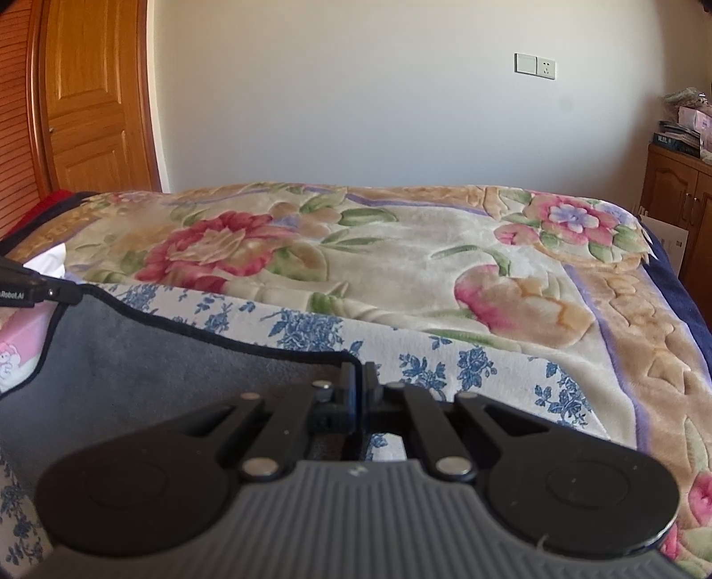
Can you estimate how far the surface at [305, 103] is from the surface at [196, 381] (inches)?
Straight line: 54.7 in.
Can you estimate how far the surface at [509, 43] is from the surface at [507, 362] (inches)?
Straight line: 51.1 in.
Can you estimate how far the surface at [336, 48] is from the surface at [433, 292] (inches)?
Straight line: 49.5 in.
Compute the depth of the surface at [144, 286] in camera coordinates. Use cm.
Estimated at 33.7 cm.
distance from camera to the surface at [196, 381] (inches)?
I'd estimate 6.9 in.
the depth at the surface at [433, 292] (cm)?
Around 34.7 cm.
